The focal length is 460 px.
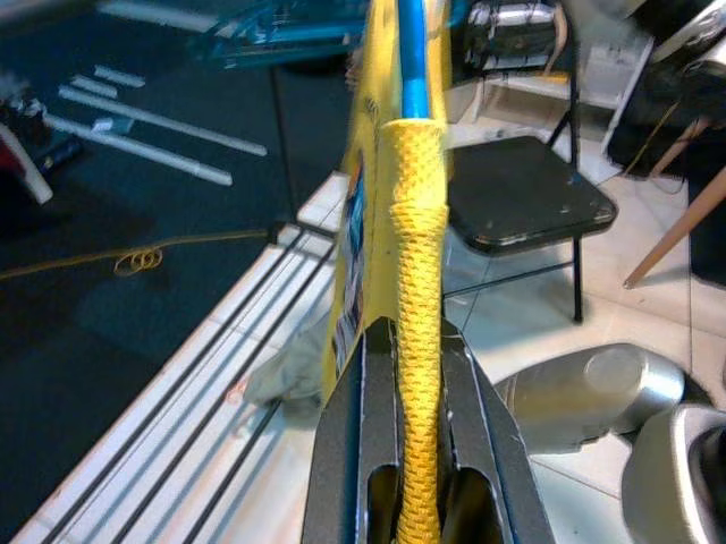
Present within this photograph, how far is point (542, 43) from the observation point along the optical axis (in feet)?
3.132

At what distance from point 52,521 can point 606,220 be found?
50.65 inches

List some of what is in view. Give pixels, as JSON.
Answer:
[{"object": "blue hanger", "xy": [411, 57]}]

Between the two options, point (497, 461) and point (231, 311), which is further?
point (231, 311)

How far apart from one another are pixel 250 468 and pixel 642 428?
32.37 inches

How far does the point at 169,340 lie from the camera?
1198 mm

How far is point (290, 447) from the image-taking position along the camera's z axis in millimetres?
1023

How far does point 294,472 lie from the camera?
98.6 centimetres

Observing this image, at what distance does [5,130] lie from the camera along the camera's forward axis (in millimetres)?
1175

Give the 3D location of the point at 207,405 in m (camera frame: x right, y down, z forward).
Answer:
(-0.382, 0.315, 1.083)

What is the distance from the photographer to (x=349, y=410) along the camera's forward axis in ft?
0.240

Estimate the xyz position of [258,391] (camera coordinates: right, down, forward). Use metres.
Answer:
(-0.232, 0.251, 0.962)

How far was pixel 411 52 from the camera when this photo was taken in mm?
95

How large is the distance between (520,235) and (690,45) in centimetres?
63.8

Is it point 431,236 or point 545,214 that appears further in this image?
point 545,214

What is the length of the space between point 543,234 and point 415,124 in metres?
0.926

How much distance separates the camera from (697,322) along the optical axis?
1324mm

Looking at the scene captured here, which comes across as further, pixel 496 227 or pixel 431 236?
pixel 496 227
